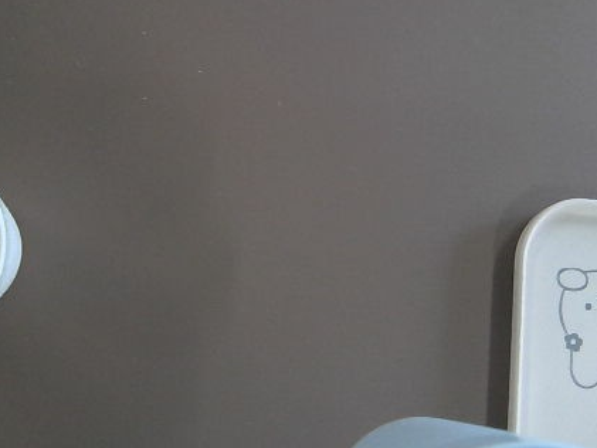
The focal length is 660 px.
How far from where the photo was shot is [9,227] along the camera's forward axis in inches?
10.34

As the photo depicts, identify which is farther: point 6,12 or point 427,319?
point 427,319

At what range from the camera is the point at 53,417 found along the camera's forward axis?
296mm

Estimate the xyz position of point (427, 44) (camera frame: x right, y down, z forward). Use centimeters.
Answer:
(6.8, -9.4, 34.8)

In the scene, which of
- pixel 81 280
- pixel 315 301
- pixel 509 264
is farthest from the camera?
pixel 509 264

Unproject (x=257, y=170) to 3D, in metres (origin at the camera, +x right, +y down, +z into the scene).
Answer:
(-0.020, -0.026, 0.324)

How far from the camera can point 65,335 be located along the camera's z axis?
299 millimetres

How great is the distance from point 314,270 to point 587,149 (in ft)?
0.55

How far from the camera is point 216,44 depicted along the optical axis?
1.060 ft

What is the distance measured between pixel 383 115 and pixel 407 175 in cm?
3.3

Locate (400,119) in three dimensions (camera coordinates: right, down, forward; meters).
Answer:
(0.053, -0.054, 0.342)

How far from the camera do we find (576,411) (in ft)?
1.15

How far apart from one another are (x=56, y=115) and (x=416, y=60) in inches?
7.18

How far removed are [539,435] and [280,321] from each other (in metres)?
0.15

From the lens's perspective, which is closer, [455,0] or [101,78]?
[101,78]

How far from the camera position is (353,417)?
326mm

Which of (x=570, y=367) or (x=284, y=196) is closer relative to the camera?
(x=284, y=196)

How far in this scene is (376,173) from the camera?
0.34 metres

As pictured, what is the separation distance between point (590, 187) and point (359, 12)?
0.16 meters

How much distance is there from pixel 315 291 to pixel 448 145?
105mm

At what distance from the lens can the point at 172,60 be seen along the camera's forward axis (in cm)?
31.8

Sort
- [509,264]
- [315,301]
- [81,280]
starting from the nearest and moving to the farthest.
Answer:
[81,280] → [315,301] → [509,264]

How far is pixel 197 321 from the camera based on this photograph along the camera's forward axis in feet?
1.02
